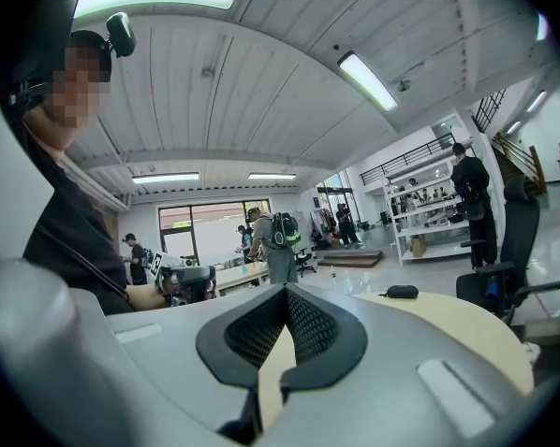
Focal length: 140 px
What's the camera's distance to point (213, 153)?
~223.2 cm.
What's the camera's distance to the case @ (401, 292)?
~53.4 cm.
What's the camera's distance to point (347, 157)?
~343.8 cm.
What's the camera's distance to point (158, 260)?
~26.1 cm.
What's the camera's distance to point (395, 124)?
~209.9 cm.
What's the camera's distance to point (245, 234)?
~381.5 cm.
